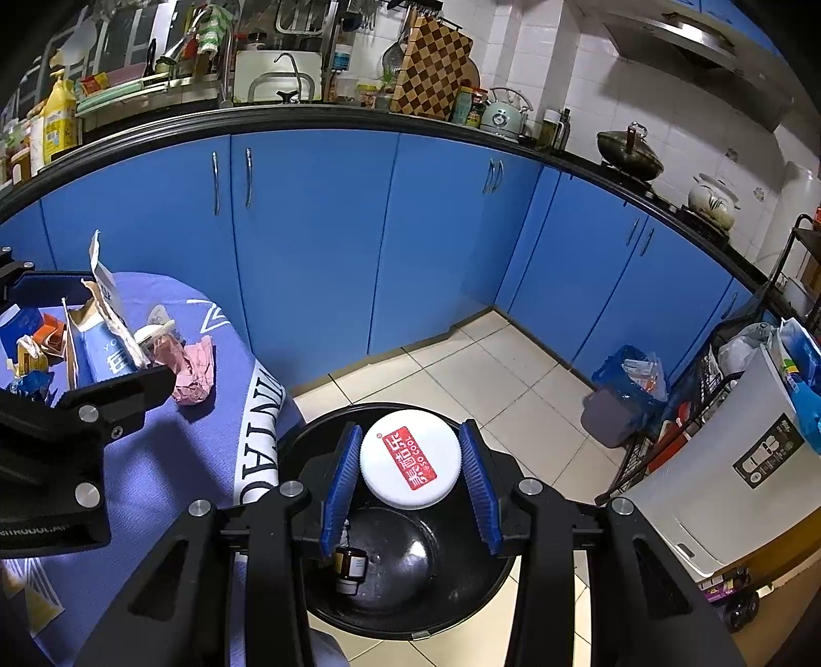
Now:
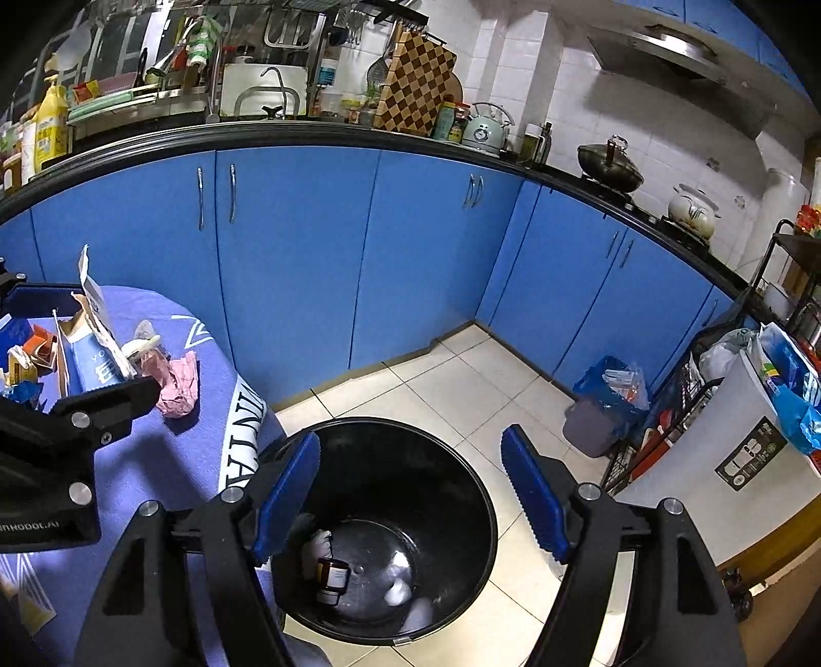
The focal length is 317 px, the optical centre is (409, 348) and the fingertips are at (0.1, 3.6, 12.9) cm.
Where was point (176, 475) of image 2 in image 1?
[191, 465]
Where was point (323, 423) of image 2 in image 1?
[342, 409]
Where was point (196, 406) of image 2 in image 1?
[211, 392]
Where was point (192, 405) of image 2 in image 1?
[208, 392]
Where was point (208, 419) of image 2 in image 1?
[224, 406]
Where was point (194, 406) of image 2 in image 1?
[209, 392]
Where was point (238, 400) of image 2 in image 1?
[256, 386]
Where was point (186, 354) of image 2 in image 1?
[201, 339]
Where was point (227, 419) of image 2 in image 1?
[244, 406]
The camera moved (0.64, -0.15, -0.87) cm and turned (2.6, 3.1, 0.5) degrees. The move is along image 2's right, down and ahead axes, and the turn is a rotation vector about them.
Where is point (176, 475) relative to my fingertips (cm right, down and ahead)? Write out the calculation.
Match in image 1: (191, 465)
Lens distortion: too large to triangulate
Estimated depth: about 15.4 cm
Right of the camera: about -15.4 cm
Down from the camera: about 8.4 cm
Offset = (right, down, depth) - fingertips = (-15.4, 8.4, 15.4) - (0.1, 3.6, 12.9) = (-15.5, 4.8, 2.5) cm
Between the fingers? no
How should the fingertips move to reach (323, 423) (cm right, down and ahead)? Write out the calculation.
Match in image 1: (342, 409)
Lens distortion: small
With the camera's turn undone = (342, 409) rotated by (-2.6, -3.1, -0.5) degrees = (324, 426)
Shift in y = 426 - 423 = 3 px, too small to triangulate
Estimated depth: about 29.8 cm
Right of the camera: about -8.5 cm
Down from the camera: about 7.4 cm
Offset = (right, down, depth) - fingertips = (-8.5, 7.4, 29.8) - (0.1, 3.6, 12.9) = (-8.6, 3.8, 16.9) cm
Between the fingers? no
